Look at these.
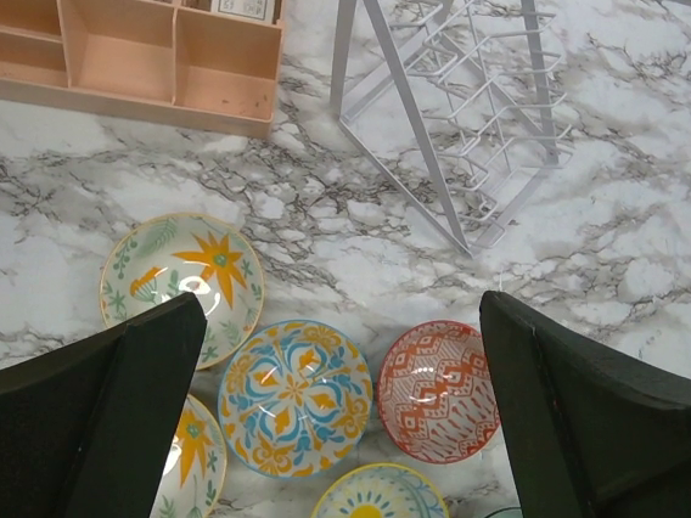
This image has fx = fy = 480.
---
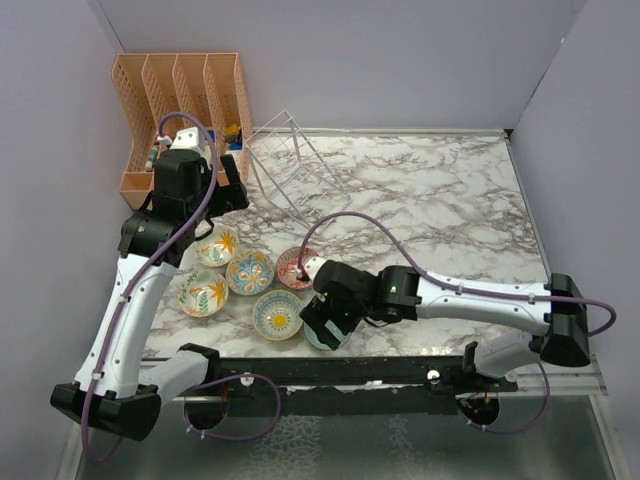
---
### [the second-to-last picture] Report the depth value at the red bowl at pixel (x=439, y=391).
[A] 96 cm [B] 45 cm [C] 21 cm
[B]

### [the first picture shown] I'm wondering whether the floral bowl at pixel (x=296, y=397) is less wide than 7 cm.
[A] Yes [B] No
[B]

